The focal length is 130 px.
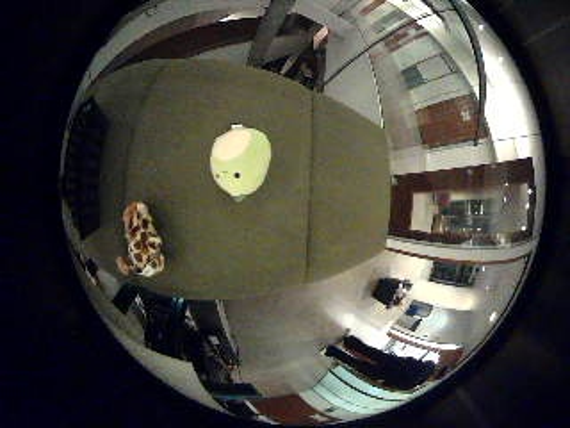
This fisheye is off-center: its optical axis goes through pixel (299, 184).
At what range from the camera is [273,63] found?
12.034ft

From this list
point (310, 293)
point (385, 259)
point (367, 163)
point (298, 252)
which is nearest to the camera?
point (298, 252)

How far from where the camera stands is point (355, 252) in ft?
1.698

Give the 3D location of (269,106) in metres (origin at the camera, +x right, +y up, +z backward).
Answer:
(-0.096, 0.236, -0.373)

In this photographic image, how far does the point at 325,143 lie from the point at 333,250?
1.303ft

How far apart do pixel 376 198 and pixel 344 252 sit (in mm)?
311

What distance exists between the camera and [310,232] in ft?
1.361

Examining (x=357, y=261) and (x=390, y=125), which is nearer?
(x=357, y=261)

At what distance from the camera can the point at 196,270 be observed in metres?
0.244

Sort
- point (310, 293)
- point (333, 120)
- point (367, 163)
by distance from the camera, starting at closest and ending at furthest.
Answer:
point (333, 120), point (367, 163), point (310, 293)

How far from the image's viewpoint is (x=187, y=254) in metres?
0.240

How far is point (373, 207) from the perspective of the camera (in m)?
0.590

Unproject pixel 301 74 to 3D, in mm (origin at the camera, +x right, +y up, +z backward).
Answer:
(38, 3776, -3844)

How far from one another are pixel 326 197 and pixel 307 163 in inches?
5.32

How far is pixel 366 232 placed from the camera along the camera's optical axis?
556 mm

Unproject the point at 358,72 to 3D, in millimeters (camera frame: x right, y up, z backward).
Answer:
(1271, 2404, -2222)

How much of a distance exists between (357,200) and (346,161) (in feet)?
0.558

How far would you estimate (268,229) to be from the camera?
0.349 metres

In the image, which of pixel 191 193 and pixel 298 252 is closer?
pixel 191 193

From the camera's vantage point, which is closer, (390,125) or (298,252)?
(298,252)

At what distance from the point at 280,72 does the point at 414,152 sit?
4544mm

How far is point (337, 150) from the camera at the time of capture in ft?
1.625

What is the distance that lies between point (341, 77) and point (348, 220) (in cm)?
364.7
